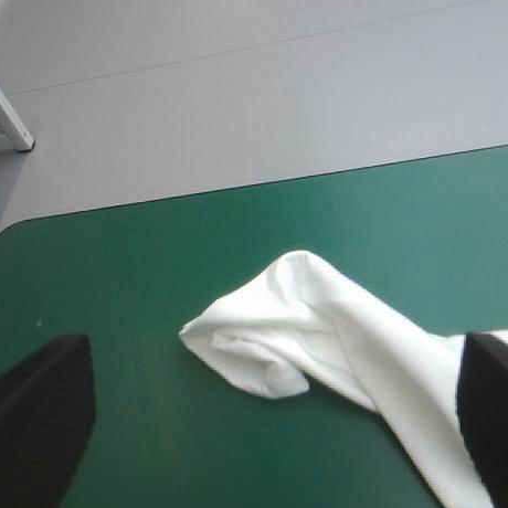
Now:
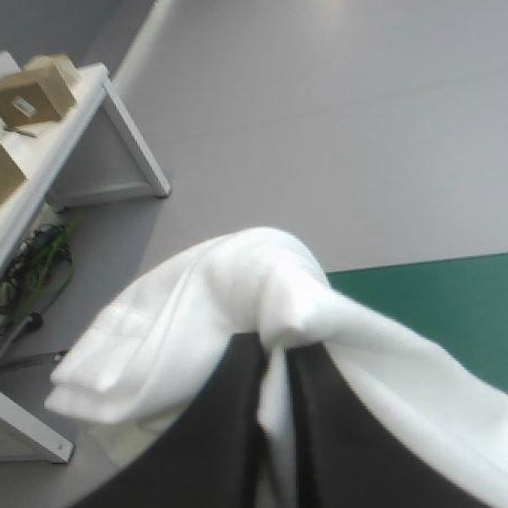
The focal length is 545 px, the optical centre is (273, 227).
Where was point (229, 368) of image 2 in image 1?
on the gripper
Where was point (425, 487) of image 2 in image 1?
on the gripper
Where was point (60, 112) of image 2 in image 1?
out of view
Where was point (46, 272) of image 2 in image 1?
out of view
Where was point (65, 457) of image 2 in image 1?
out of view
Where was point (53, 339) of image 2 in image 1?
out of view
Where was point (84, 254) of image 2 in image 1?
out of view
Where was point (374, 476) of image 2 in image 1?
on the gripper
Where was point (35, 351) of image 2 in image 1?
out of view
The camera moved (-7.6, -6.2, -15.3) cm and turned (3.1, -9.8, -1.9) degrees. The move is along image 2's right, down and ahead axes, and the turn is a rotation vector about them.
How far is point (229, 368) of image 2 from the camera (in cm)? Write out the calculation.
Match in image 1: it moves with the camera, so can't triangulate
Depth by eye ≈ 9.8 cm
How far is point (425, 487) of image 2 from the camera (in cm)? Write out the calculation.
Match in image 1: it moves with the camera, so can't triangulate
Depth by eye ≈ 6.4 cm
